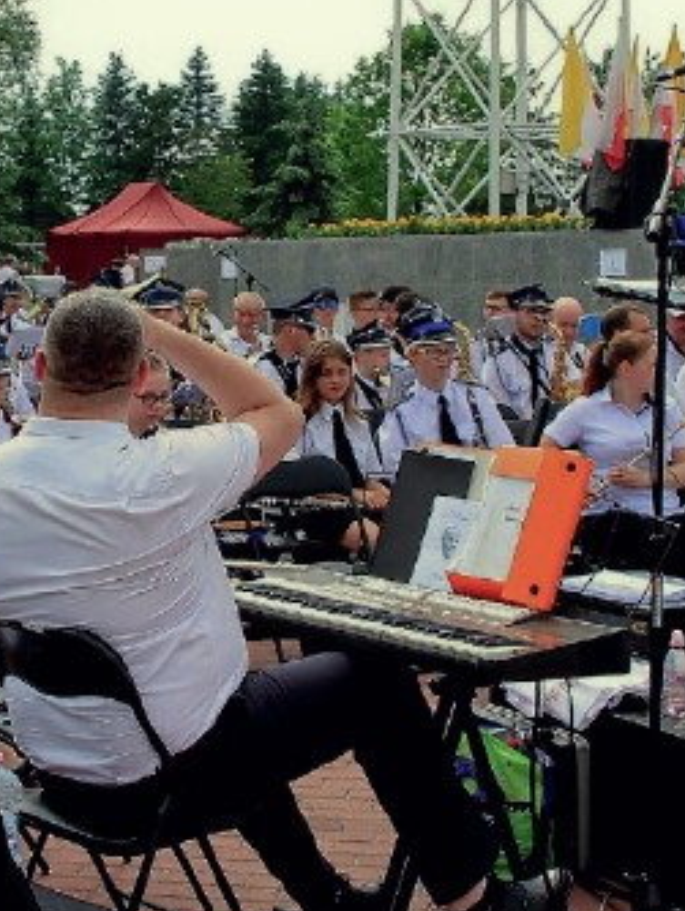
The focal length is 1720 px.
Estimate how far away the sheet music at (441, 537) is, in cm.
491.8
